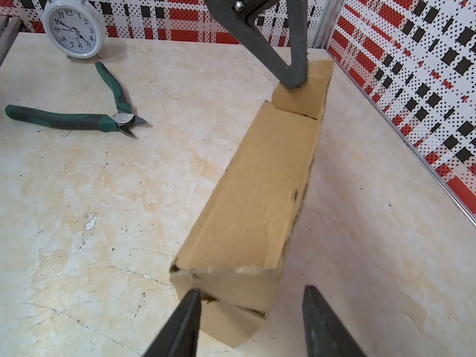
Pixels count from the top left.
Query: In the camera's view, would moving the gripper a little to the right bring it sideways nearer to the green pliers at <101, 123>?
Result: no
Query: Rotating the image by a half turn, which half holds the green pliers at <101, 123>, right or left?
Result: right
